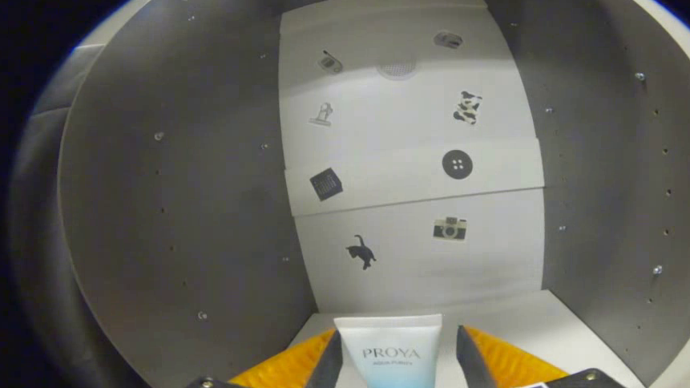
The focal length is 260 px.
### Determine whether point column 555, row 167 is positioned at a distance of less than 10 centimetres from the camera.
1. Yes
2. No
2. No

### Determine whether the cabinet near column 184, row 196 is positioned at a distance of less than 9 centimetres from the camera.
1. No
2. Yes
1. No

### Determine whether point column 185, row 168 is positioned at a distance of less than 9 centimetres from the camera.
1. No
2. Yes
1. No

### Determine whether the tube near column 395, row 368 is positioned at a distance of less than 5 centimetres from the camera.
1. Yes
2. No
2. No

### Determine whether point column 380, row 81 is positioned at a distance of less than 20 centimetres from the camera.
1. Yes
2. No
2. No

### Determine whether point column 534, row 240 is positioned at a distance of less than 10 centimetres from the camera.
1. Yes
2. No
2. No

